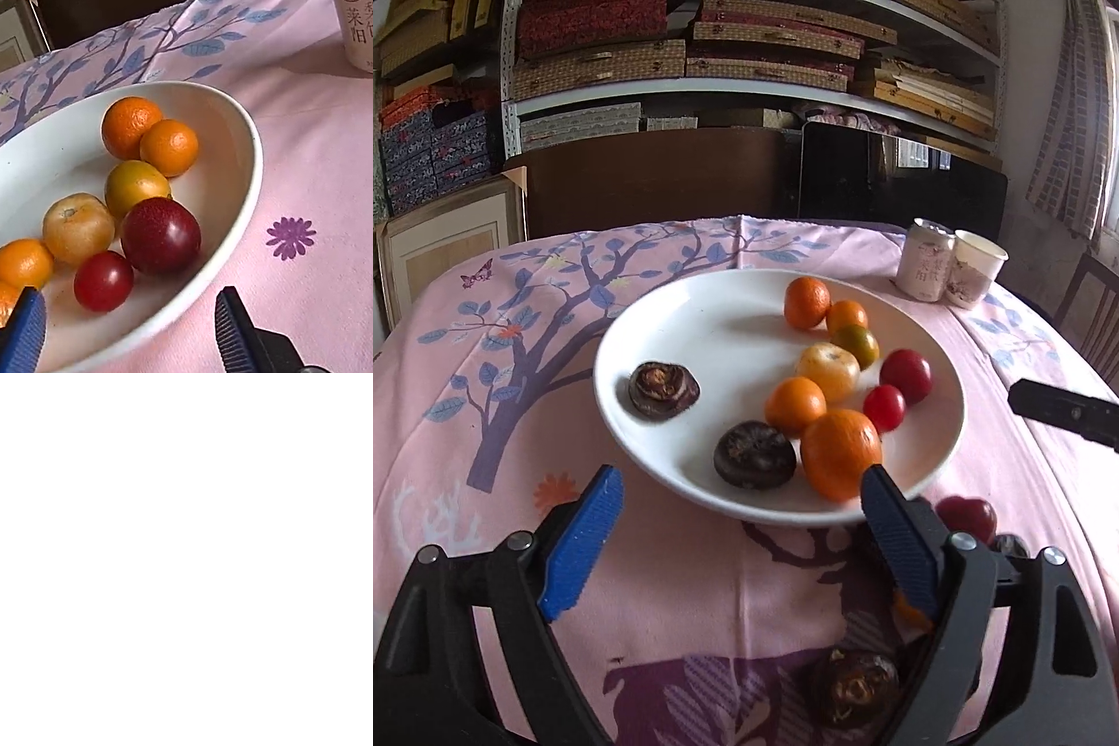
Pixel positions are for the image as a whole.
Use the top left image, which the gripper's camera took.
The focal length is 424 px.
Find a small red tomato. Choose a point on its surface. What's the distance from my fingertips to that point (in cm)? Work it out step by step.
Where the fingertips would meet: at (135, 307), depth: about 12.9 cm
Small red tomato: at (103, 281), depth: about 19.7 cm
Forward = object depth - fingertip depth = 19.7 - 12.9 = 6.8 cm
Right of the fingertips: about -1.5 cm
Down from the fingertips: about 0.6 cm
Distance = sqrt(forward^2 + right^2 + down^2) = sqrt(6.8^2 + (-1.5)^2 + 0.6^2) = 7.0 cm
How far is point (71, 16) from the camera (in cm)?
114.7
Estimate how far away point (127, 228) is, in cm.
20.3
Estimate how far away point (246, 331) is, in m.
0.09
